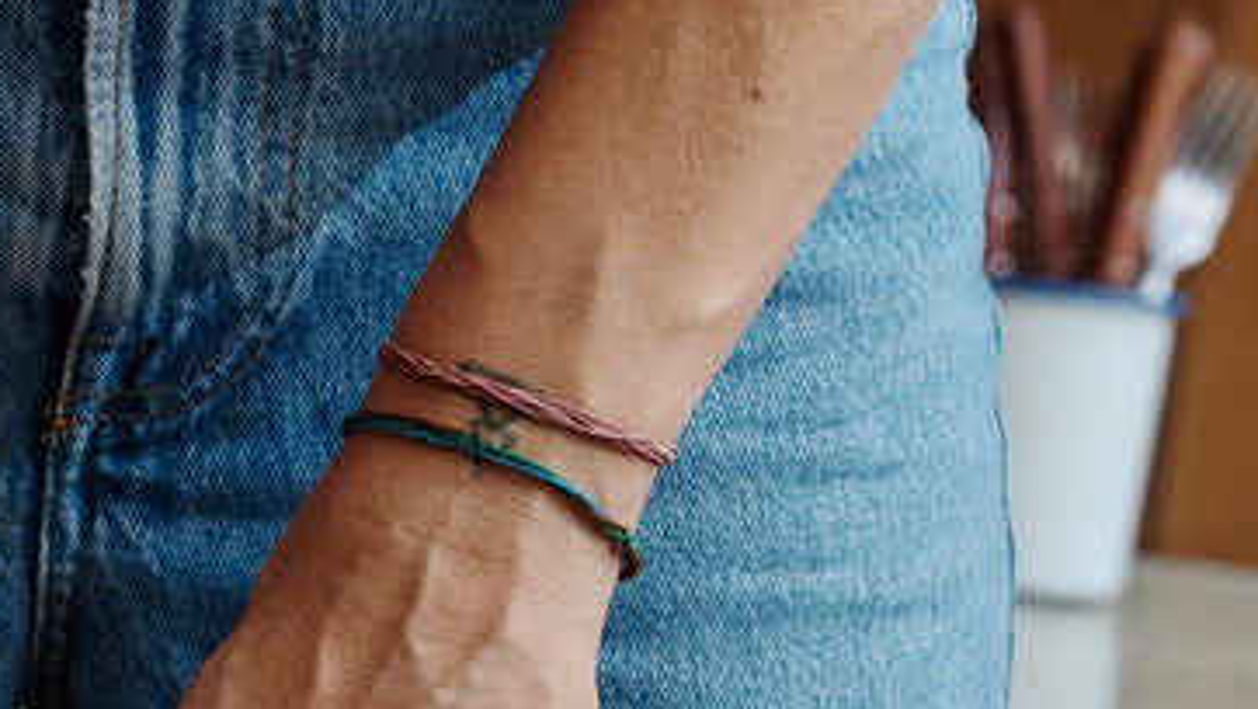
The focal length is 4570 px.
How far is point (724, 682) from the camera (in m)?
0.810
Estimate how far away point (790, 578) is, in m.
0.817
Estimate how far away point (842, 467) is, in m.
0.828
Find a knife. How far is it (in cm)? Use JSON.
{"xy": [1037, 140], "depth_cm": 143.8}
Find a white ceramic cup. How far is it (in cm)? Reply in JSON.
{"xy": [1079, 432], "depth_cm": 144.7}
